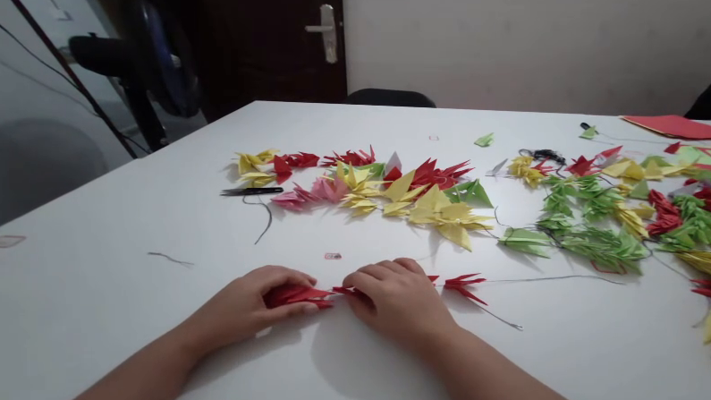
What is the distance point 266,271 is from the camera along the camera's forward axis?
326mm

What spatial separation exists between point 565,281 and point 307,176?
19.36 inches

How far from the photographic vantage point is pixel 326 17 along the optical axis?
146.1cm

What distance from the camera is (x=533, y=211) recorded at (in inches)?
17.41

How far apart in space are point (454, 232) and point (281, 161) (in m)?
0.375

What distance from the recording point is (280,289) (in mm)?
311

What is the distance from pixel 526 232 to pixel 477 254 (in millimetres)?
90

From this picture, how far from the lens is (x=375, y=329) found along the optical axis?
10.51 inches

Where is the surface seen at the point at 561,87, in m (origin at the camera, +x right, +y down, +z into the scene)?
(1.185, -0.857, 1.501)

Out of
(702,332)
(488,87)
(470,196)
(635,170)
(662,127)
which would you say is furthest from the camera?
(488,87)

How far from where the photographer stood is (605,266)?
337mm

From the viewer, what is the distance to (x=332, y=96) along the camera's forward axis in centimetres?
178.4

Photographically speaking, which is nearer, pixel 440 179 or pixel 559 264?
pixel 559 264

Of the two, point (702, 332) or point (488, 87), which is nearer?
point (702, 332)

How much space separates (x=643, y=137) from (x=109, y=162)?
78.39 inches

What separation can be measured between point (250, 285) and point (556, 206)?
0.468 metres

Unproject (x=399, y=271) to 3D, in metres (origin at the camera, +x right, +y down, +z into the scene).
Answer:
(0.046, 0.096, 0.284)

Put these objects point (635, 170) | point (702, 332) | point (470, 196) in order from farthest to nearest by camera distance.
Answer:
point (635, 170) > point (470, 196) > point (702, 332)

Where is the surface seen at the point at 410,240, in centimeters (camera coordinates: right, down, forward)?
(8.2, 7.7, 40.3)

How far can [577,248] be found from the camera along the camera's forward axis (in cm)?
35.6

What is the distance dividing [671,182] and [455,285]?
624 mm

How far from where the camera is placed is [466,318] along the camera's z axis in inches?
11.49

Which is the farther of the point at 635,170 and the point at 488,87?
the point at 488,87
